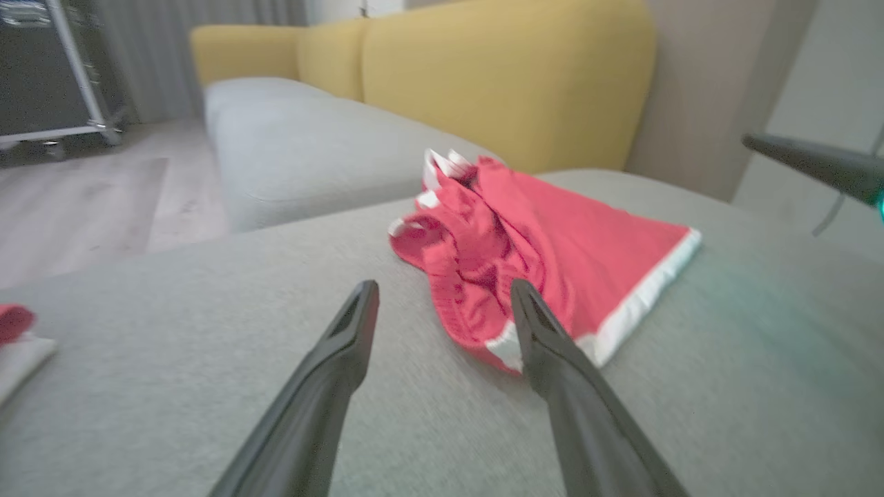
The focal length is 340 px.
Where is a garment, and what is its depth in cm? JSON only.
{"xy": [498, 228], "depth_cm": 27.8}
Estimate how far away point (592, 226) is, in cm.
32.4
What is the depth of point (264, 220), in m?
0.520
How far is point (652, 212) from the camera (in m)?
0.410
